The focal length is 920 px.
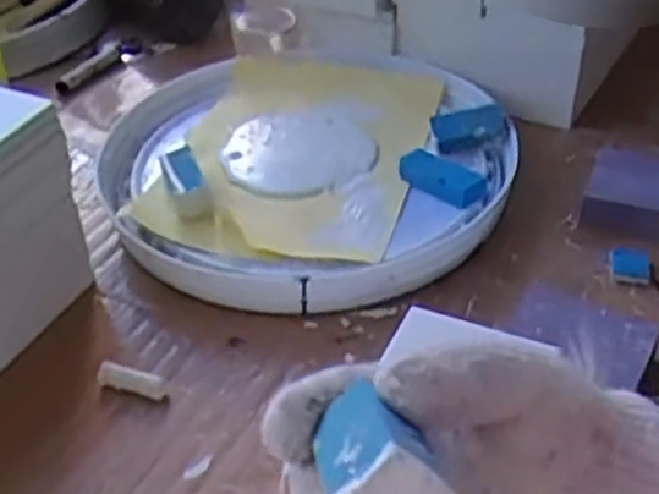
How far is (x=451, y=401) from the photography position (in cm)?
29.1

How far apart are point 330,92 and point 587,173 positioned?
0.23m

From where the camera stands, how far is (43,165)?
589 millimetres

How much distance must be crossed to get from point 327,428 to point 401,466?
0.152 feet

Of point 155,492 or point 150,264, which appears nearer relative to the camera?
point 155,492

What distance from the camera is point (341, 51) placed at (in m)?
0.88

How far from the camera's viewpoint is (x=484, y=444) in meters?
0.31

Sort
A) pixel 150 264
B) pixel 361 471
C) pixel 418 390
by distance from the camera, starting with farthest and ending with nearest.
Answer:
pixel 150 264, pixel 418 390, pixel 361 471

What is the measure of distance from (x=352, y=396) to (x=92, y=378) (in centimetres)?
31.3

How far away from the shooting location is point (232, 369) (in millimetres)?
576

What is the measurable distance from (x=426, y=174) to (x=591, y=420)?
38.6 cm

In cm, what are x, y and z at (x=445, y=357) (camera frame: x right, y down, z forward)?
(3.7, 3.6, 29.7)

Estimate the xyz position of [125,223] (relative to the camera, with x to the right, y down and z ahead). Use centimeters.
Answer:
(-14.4, -1.7, 64.7)

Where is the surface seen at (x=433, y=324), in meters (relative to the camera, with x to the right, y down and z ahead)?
(0.056, 0.042, 0.497)

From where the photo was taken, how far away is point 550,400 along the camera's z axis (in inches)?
11.82

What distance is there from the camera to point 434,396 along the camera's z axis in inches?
11.33

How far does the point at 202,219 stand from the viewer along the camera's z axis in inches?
25.95

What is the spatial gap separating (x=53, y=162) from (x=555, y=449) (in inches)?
15.81

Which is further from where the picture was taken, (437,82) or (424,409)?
(437,82)

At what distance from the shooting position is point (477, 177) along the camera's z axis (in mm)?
661

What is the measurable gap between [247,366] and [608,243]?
10.47 inches

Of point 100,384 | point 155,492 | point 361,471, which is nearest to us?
point 361,471

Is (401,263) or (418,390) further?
(401,263)
